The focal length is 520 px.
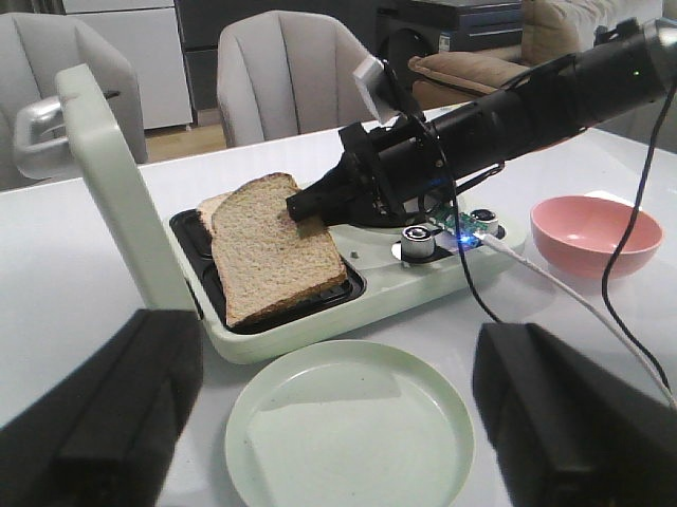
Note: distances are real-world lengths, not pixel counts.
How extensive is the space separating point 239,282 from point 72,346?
18.9 centimetres

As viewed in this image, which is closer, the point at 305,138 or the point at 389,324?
the point at 389,324

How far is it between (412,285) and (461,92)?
1479 mm

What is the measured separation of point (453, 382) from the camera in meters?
0.449

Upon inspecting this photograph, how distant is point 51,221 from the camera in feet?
2.373

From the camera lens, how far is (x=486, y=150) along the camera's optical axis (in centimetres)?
40.4

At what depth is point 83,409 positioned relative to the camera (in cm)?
7.2

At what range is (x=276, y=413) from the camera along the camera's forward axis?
41.6cm

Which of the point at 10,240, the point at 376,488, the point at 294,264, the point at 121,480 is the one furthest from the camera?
the point at 10,240

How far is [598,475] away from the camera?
0.235 feet

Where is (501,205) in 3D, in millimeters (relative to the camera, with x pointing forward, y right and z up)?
(738, 231, 35)

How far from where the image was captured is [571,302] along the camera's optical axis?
21.35 inches

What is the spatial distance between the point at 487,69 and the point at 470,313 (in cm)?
143.0

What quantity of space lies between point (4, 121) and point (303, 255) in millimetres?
1387

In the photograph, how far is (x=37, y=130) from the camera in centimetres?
40.6

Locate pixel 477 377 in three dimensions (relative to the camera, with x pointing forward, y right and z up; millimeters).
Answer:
(106, 28, -30)

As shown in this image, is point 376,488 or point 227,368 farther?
point 227,368

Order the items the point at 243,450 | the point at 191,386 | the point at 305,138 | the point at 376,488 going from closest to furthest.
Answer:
1. the point at 191,386
2. the point at 376,488
3. the point at 243,450
4. the point at 305,138

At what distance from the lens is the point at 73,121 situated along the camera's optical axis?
1.091 feet

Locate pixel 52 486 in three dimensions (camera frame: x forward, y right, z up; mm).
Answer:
(63, -35, -31)

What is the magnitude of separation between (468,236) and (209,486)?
0.293 meters

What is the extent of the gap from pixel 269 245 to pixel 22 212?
48.5cm

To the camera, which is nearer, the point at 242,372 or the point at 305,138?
the point at 242,372
